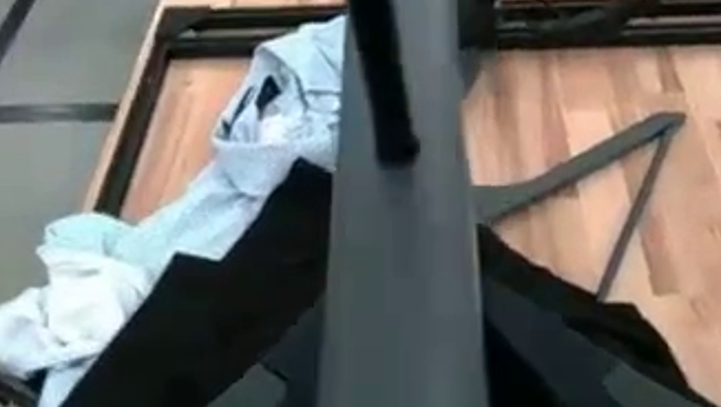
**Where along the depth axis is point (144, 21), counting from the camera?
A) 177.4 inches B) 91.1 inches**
B

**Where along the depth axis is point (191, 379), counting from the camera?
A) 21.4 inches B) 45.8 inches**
A

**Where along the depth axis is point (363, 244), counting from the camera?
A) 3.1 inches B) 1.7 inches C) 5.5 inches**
A

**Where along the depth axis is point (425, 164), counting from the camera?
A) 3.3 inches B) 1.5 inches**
A

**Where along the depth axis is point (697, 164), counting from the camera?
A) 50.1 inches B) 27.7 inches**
B

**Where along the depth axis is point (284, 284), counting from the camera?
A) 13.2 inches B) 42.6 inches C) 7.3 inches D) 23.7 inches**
D

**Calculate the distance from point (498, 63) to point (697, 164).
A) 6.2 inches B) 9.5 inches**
B

